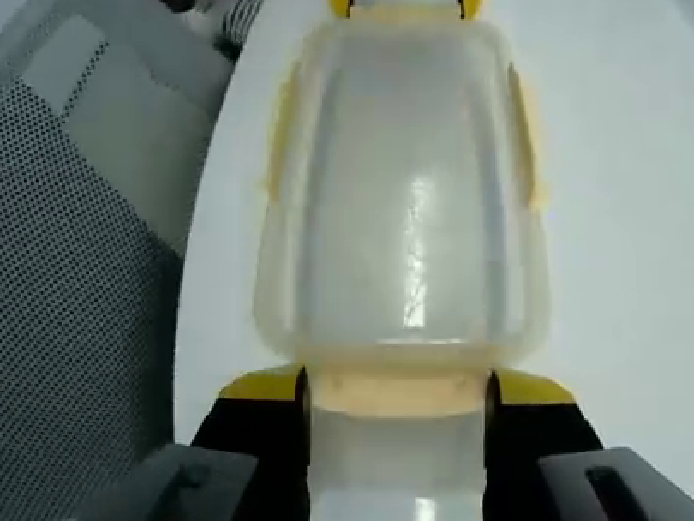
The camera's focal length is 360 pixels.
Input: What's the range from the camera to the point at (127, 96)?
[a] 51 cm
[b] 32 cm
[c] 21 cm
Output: [c] 21 cm
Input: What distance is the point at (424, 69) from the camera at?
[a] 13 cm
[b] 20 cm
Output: [b] 20 cm
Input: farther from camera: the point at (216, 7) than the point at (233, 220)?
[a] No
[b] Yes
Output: [b] Yes
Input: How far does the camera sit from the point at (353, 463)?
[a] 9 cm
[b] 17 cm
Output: [b] 17 cm
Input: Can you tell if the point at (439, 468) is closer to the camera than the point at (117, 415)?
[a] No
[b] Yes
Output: [b] Yes
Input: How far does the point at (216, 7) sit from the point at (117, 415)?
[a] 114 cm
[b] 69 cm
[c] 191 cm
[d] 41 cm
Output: [b] 69 cm
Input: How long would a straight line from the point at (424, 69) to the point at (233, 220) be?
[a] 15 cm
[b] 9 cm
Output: [a] 15 cm
